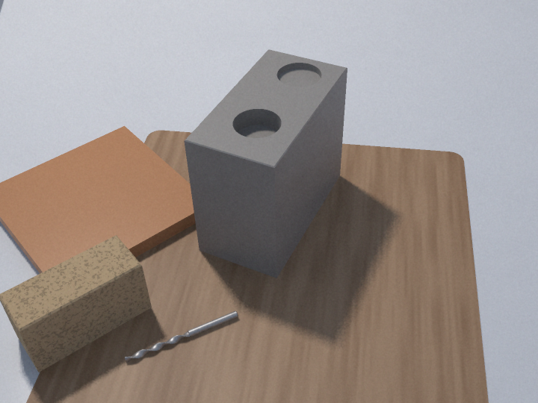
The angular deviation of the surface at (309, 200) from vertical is 0°.
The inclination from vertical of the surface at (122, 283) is 0°.
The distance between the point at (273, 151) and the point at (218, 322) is 9.0 cm.
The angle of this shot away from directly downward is 47°.
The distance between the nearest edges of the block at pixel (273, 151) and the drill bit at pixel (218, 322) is 3.0 cm.
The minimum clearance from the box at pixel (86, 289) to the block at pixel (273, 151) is 4.1 cm.
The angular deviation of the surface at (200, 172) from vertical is 0°.
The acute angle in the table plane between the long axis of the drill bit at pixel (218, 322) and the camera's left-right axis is 27°.
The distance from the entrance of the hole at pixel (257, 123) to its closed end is 1.0 cm.
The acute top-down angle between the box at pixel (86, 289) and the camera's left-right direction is 38°.
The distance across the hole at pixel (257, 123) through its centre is 2.4 cm.
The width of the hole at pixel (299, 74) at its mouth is 2.4 cm.
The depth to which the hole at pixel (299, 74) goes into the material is 0.4 cm.
